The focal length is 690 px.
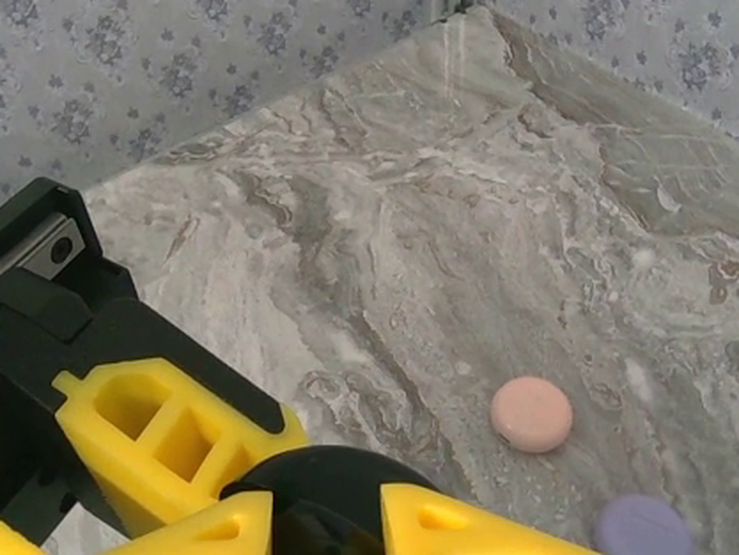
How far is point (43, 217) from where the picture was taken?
0.464ft

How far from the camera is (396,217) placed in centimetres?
58.5

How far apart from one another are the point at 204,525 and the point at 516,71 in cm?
69.6

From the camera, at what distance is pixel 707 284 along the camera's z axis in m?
0.52

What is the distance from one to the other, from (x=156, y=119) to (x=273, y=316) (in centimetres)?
30.9

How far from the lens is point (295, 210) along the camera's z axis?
0.60 meters

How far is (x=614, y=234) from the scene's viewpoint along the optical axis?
55.8cm

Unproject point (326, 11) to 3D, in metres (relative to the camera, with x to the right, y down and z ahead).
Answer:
(-0.048, -0.297, 0.762)

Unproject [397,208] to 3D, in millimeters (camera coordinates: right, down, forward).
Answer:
(23, -59, 591)

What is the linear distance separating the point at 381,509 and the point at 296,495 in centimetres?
1.3

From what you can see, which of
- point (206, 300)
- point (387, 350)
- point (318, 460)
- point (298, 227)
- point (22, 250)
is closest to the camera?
point (318, 460)

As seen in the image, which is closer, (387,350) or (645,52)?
(387,350)

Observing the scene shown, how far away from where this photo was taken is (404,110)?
26.80 inches

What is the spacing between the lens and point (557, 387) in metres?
0.47

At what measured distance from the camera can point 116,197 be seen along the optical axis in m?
0.62

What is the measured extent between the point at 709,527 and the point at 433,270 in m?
0.25

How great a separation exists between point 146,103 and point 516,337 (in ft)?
1.46

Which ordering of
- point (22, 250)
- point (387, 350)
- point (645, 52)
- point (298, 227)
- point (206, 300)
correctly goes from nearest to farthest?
point (22, 250)
point (387, 350)
point (206, 300)
point (298, 227)
point (645, 52)

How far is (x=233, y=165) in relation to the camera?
64.2 cm

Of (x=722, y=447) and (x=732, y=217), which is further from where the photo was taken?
(x=732, y=217)

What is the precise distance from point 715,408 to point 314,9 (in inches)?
21.83

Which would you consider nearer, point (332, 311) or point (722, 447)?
point (722, 447)

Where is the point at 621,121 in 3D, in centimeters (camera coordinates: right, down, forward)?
(23.1, -14.4, 65.0)
